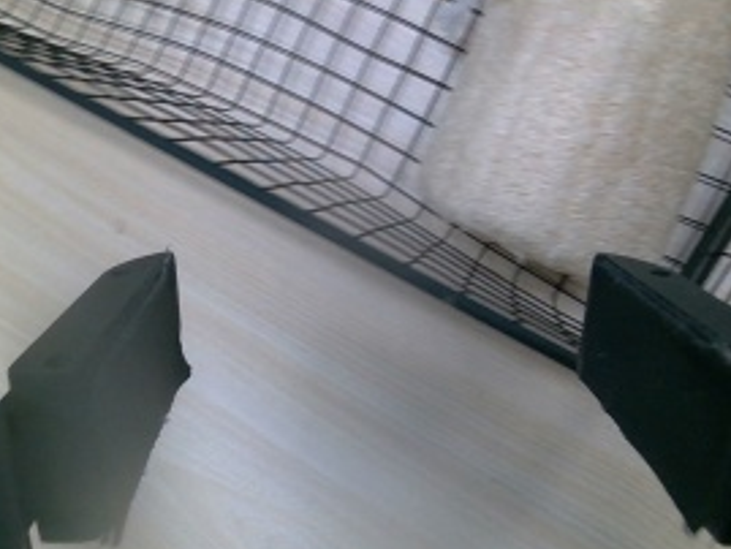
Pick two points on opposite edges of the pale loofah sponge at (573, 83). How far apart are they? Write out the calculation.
Real size ≈ 5.8 cm
Endpoints: (468, 43), (709, 135)
Size in pixels = √((709 - 468)² + (135 - 43)²) = 258 px
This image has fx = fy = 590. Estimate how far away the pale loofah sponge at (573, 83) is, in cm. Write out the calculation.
Depth = focal length × real size / size in pixels = 590 × 5.8 / 258 = 13.3 cm
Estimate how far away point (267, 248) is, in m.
0.22
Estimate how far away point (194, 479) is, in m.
0.23
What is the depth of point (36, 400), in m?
0.07
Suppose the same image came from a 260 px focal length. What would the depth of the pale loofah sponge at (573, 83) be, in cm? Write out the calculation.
Depth = focal length × real size / size in pixels = 260 × 5.8 / 258 = 5.8 cm
